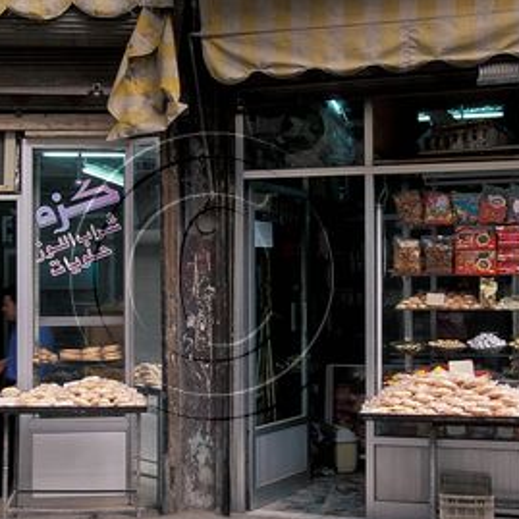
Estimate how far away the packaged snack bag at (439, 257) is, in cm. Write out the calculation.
Edges: (437, 236), (437, 275)
Real span ≈ 28.6 cm
Span in pixels = 275 − 236 = 39 px
Focal length ≈ 890 px
Distance from the camera = focal length × real span ÷ span in pixels = 890 × 28.6 ÷ 39 = 652.7 cm
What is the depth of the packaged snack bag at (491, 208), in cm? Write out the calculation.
Edges: (493, 188), (493, 224)
Real span ≈ 26.1 cm
Span in pixels = 224 − 188 = 36 px
Distance from the camera = focal length × real span ÷ span in pixels = 890 × 26.1 ÷ 36 = 645.2 cm
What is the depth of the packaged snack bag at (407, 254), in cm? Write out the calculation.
Edges: (407, 238), (407, 276)
Real span ≈ 28.1 cm
Span in pixels = 276 − 238 = 38 px
Distance from the camera = focal length × real span ÷ span in pixels = 890 × 28.1 ÷ 38 = 658.1 cm
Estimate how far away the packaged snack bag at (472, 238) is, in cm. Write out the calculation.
Edges: (454, 238), (496, 238)
Real span ≈ 30.4 cm
Span in pixels = 496 − 454 = 42 px
Distance from the camera = focal length × real span ÷ span in pixels = 890 × 30.4 ÷ 42 = 644.2 cm
